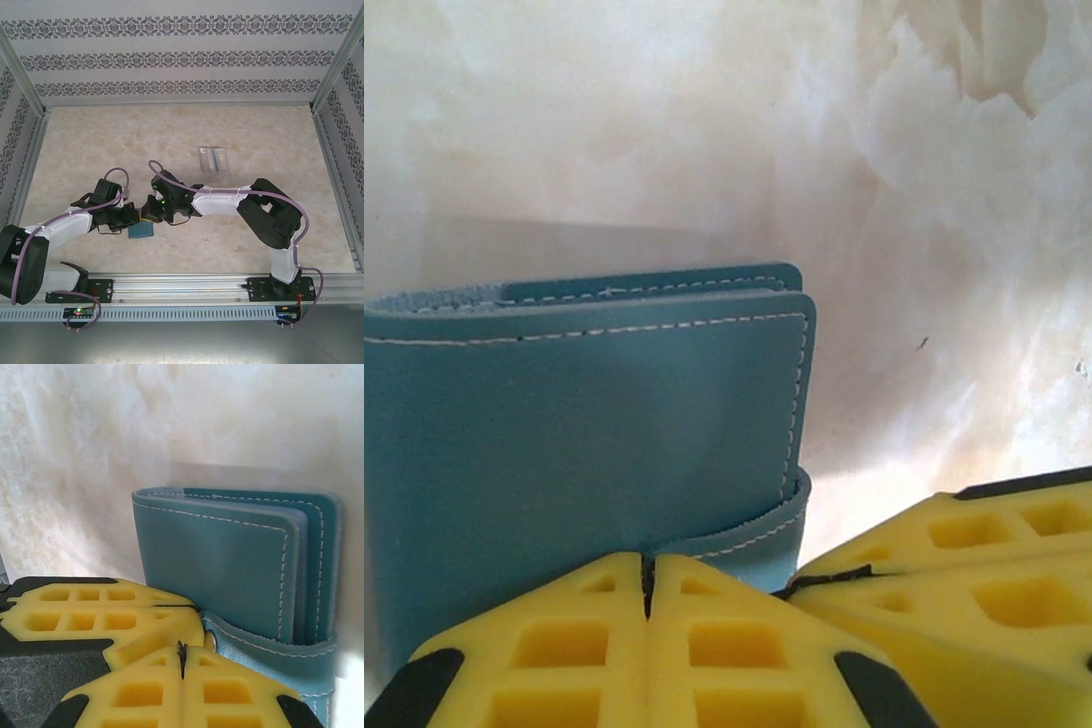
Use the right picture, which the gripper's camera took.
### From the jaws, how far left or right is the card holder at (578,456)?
left: 0.01m

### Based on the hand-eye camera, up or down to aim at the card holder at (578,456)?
up

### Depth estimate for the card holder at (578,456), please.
0.08m

